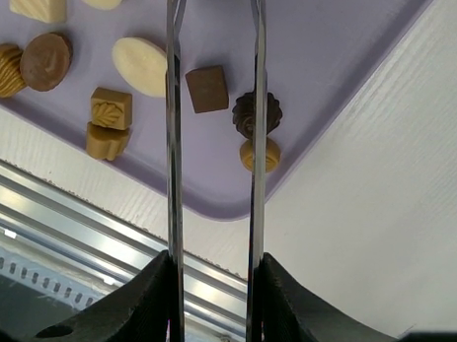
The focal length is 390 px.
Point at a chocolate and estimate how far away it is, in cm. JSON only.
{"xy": [206, 82], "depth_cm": 21.3}
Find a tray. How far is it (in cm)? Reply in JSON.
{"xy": [334, 26], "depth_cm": 20.2}
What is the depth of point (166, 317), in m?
0.120
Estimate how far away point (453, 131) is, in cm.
22.8
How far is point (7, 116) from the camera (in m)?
0.266
